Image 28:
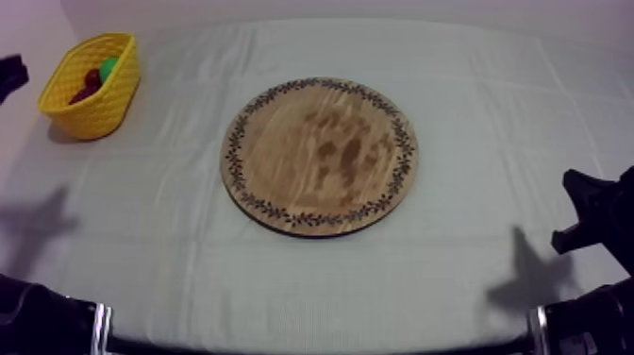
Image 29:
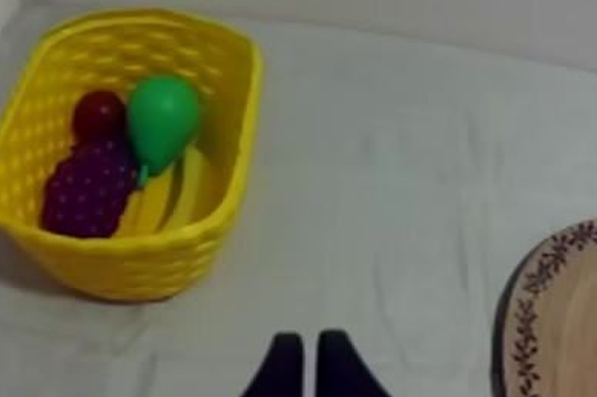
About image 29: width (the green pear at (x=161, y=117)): 0.06 m
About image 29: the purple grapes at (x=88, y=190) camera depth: 0.43 m
